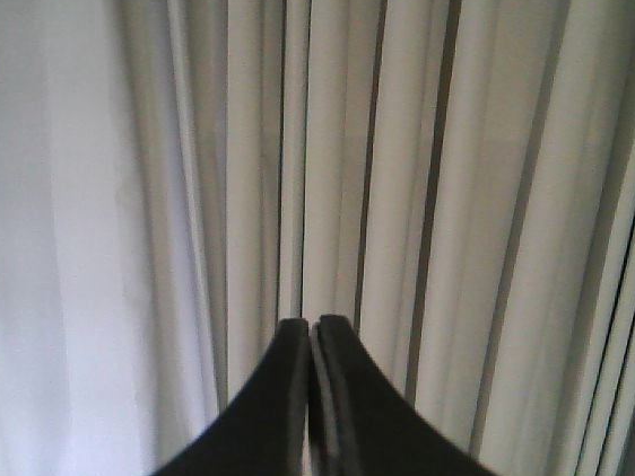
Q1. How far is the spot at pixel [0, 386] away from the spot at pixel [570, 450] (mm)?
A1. Approximately 1000 mm

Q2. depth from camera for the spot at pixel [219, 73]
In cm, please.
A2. Approximately 88.3 cm

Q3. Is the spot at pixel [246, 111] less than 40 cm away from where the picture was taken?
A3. No

